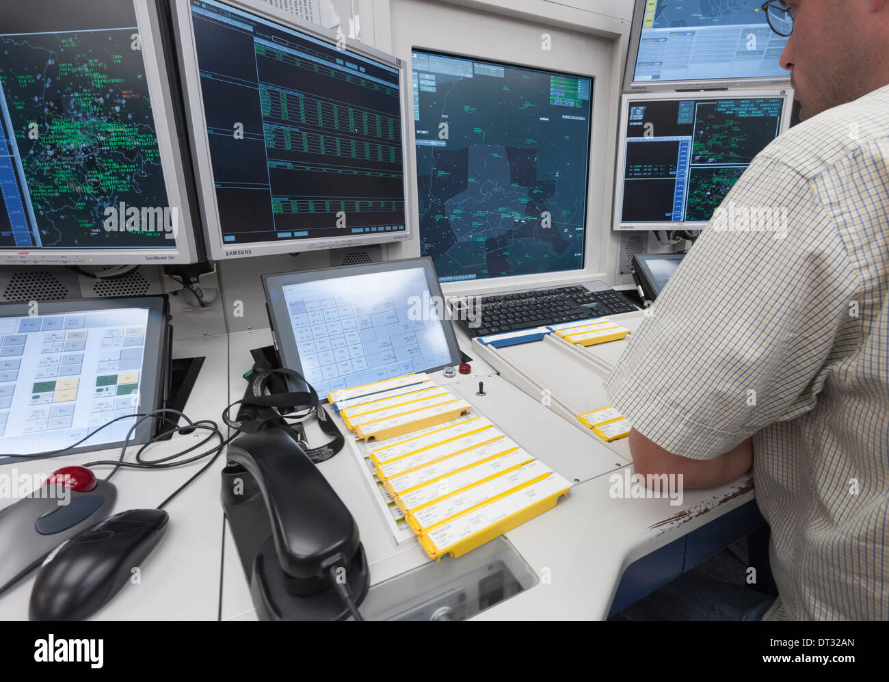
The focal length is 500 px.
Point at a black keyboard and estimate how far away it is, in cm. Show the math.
Pixel: (536, 308)
Opposite edges: (456, 317), (632, 302)
Size in the image = √((632 − 456)² + (317 − 302)²) = 177 px
Real size ≈ 33.5 cm
Depth = focal length × real size ÷ size in the image = 500 × 33.5 ÷ 177 = 94.6 cm
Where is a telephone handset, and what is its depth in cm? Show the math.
Pixel: (289, 507)
Opposite edges: (254, 353), (316, 617)
Size in the image = √((316 − 254)² + (617 − 353)²) = 271 px
Real size ≈ 22.6 cm
Depth = focal length × real size ÷ size in the image = 500 × 22.6 ÷ 271 = 41.7 cm
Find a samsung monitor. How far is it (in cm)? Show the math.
Pixel: (688, 154)
Opposite edges: (615, 204), (791, 92)
Size in the image = √((791 − 615)² + (204 − 92)²) = 209 px
Real size ≈ 47.8 cm
Depth = focal length × real size ÷ size in the image = 500 × 47.8 ÷ 209 = 114.4 cm
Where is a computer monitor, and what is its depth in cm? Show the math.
Pixel: (500, 165)
Opposite edges: (483, 61), (516, 274)
Size in the image = √((516 − 483)² + (274 − 61)²) = 216 px
Real size ≈ 47.5 cm
Depth = focal length × real size ÷ size in the image = 500 × 47.5 ÷ 216 = 110.0 cm
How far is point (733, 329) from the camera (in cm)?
41.9
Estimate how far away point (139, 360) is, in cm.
61.1
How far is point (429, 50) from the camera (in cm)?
97.3
